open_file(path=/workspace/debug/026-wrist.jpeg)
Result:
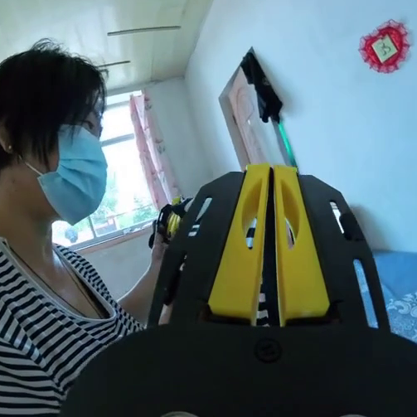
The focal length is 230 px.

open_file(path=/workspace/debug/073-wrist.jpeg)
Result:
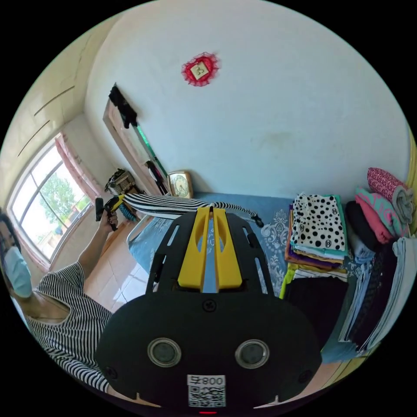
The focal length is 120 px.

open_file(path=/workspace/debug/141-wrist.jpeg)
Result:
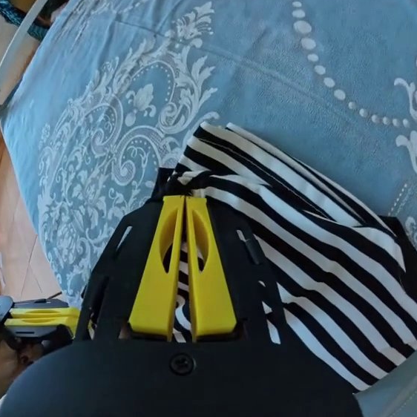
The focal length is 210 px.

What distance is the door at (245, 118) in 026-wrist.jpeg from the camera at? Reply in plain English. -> The scene depth at the door at (245, 118) in 026-wrist.jpeg is 2.9 m.
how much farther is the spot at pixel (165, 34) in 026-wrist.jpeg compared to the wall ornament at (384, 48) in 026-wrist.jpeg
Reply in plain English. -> Relative to the camera, the spot at pixel (165, 34) in 026-wrist.jpeg is deeper than the wall ornament at (384, 48) in 026-wrist.jpeg by 2.3 m.
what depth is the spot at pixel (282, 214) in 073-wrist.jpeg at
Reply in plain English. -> The scene depth at the spot at pixel (282, 214) in 073-wrist.jpeg is 1.0 m.
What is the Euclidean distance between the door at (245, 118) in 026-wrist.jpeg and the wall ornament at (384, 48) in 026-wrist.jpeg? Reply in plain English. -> Taking depth into account, the door at (245, 118) in 026-wrist.jpeg and the wall ornament at (384, 48) in 026-wrist.jpeg are 2.2 m apart.
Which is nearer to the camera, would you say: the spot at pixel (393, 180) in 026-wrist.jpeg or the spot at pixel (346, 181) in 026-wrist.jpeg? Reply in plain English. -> From the camera's viewpoint, the closer of the spot at pixel (393, 180) in 026-wrist.jpeg and the spot at pixel (346, 181) in 026-wrist.jpeg is the spot at pixel (393, 180) in 026-wrist.jpeg.
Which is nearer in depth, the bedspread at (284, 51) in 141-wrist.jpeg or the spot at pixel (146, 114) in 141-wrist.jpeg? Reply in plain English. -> Comparing the bedspread at (284, 51) in 141-wrist.jpeg with the spot at pixel (146, 114) in 141-wrist.jpeg, the nearer to the camera is the bedspread at (284, 51) in 141-wrist.jpeg.
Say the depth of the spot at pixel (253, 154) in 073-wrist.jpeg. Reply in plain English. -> The depth of the spot at pixel (253, 154) in 073-wrist.jpeg is 1.0 m.
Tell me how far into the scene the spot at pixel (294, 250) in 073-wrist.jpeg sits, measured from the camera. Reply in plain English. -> From the lens, the spot at pixel (294, 250) in 073-wrist.jpeg is about 0.6 m away.
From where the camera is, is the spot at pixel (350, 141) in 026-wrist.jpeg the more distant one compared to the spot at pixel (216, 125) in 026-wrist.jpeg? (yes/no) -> No
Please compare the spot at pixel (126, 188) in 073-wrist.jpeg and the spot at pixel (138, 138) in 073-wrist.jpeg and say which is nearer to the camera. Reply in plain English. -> Between the spot at pixel (126, 188) in 073-wrist.jpeg and the spot at pixel (138, 138) in 073-wrist.jpeg, the one that comes first in depth is the spot at pixel (138, 138) in 073-wrist.jpeg.
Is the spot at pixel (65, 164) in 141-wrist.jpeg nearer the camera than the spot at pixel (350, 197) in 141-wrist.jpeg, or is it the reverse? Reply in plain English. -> Looking at the spot at pixel (65, 164) in 141-wrist.jpeg and the spot at pixel (350, 197) in 141-wrist.jpeg, what sits nearer the lens is the spot at pixel (350, 197) in 141-wrist.jpeg.
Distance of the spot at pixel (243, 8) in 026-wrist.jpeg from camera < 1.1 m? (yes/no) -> No
